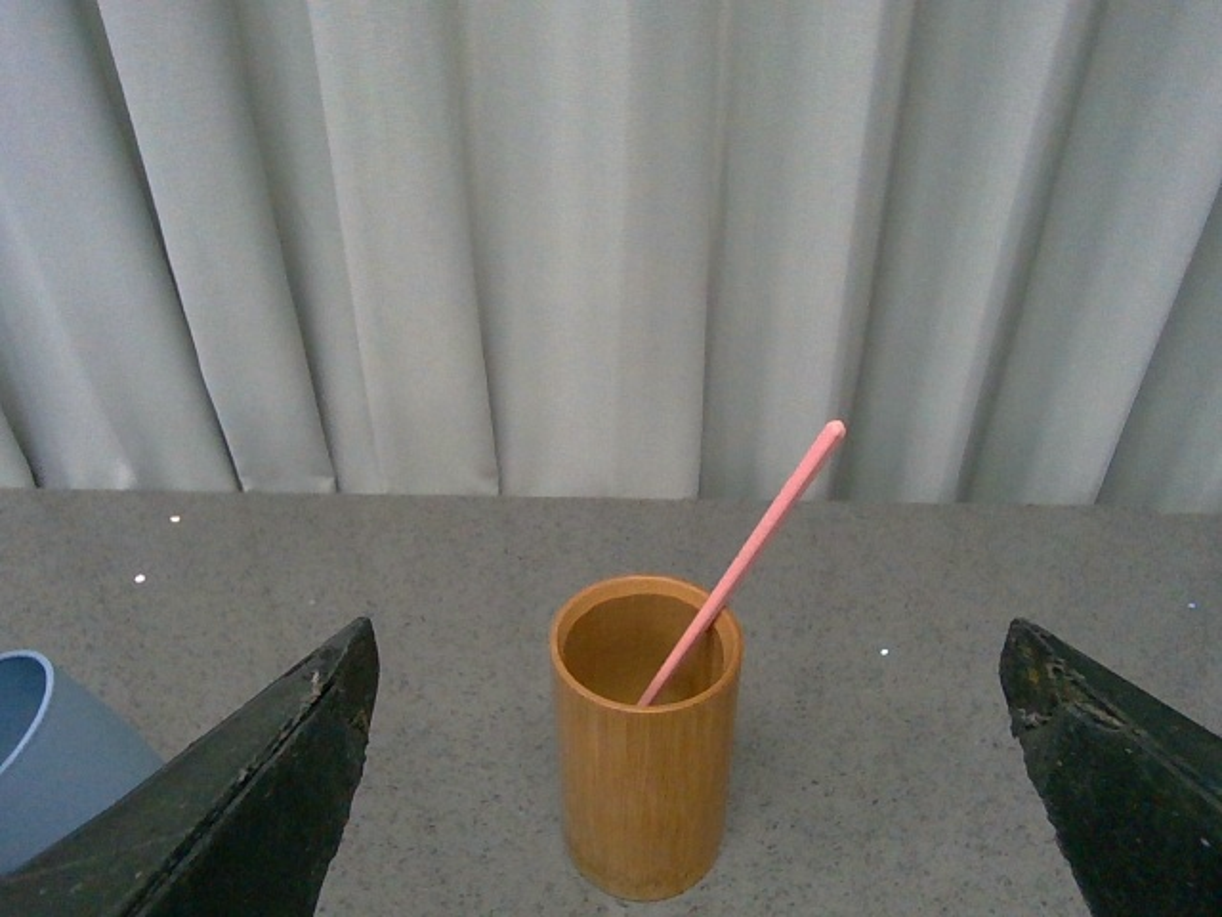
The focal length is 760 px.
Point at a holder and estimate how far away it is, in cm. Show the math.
Location: (646, 742)
Opposite edges: (560, 738), (732, 738)
Size in pixels = 732 - 560 = 172 px
Real size: about 7.2 cm
Distance from the camera = focal length * real size / size in pixels = 760 * 7.2 / 172 = 31.8 cm
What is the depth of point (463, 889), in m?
0.35
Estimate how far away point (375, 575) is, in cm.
55.2
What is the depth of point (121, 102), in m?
0.51
